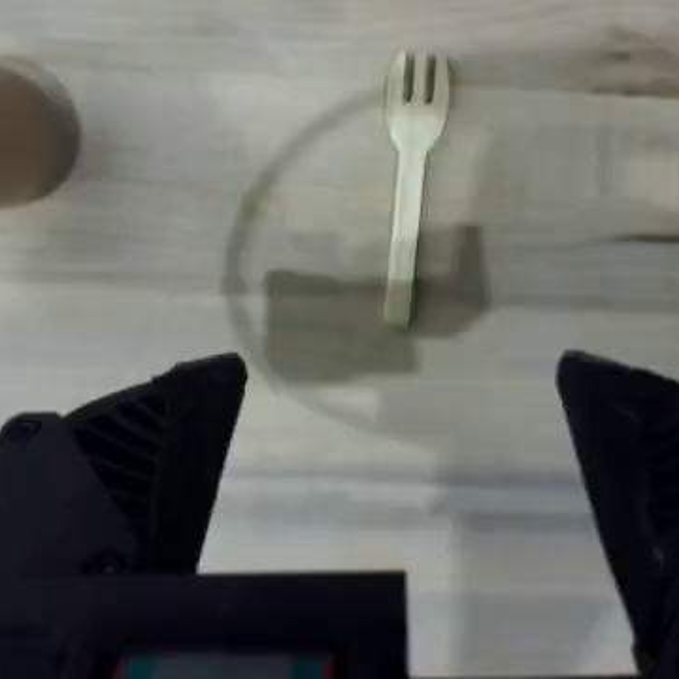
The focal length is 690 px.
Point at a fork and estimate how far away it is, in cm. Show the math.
Position in the image: (419, 78)
Endpoints: (398, 325), (420, 53)
Size in pixels = √((420 - 398)² + (325 - 53)²) = 273 px
True size ≈ 11.3 cm
Depth = focal length × true size / size in pixels = 690 × 11.3 / 273 = 28.6 cm
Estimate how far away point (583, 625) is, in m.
0.348
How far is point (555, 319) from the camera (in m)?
0.309
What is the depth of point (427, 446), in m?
0.324
